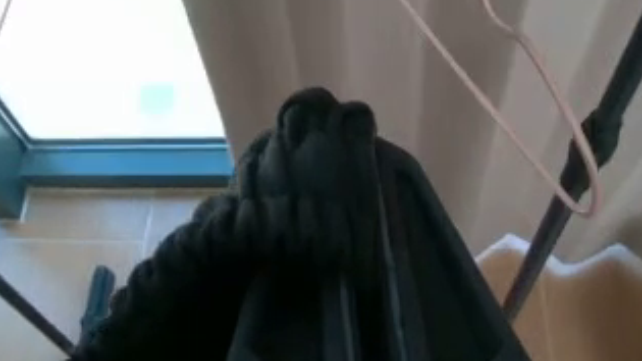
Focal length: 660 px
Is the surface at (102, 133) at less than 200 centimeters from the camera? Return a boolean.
true
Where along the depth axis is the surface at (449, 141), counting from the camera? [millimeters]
1048 millimeters
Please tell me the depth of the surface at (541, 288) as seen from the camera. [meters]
1.358 meters
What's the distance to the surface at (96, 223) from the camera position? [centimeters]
149.7 centimeters
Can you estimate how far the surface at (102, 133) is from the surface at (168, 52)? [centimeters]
36.3 centimeters
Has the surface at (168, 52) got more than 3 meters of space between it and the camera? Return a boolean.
false
